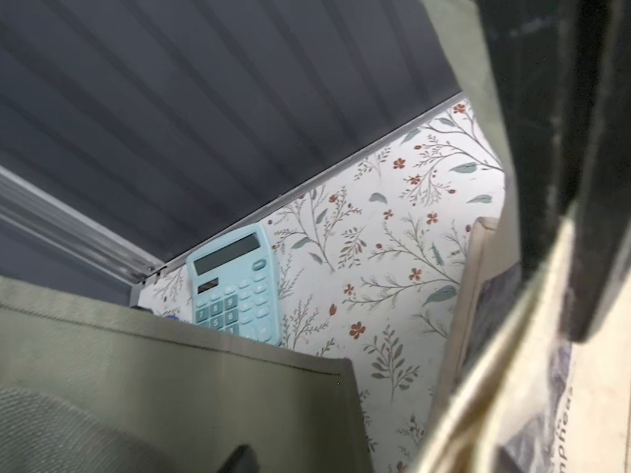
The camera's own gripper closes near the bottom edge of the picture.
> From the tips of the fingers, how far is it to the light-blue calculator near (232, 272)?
The gap is 42.5 cm.
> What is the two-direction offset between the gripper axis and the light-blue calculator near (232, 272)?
The gripper should go 16.2 cm left and 16.7 cm down.
